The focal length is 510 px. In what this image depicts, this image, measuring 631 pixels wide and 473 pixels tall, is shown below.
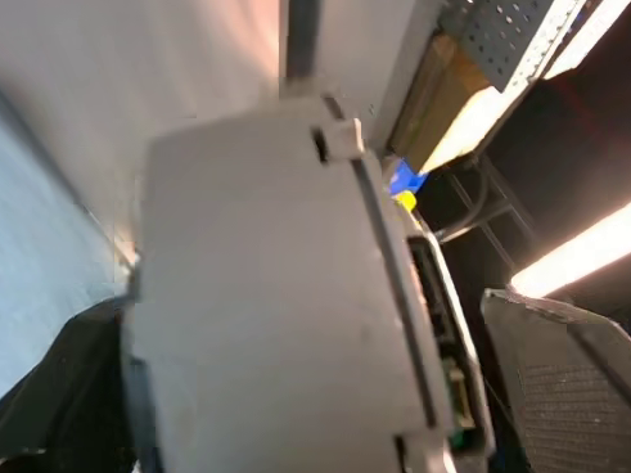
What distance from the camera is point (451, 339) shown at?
0.08 meters

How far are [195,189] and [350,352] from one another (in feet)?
0.11

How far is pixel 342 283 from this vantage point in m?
0.07

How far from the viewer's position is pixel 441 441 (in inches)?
2.47

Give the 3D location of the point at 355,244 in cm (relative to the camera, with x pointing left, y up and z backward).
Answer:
(-0.5, -0.1, -7.0)

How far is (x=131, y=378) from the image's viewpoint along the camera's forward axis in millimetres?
68

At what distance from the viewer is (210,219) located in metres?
0.07

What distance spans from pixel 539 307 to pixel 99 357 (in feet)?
0.23

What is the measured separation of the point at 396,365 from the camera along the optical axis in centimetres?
6.4

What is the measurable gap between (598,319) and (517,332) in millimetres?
16

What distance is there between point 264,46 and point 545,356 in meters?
0.77

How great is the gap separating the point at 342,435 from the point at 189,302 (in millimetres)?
26

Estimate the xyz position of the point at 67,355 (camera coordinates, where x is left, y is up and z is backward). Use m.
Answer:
(0.036, -0.017, -0.070)

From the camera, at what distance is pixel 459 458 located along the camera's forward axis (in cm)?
7.3

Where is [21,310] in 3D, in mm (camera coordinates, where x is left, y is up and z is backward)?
(209, -53, -342)

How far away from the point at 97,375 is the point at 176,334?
0.58 inches

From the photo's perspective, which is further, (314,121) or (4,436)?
(314,121)

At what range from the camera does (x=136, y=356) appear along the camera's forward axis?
0.06 m

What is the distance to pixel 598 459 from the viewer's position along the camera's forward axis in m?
0.07
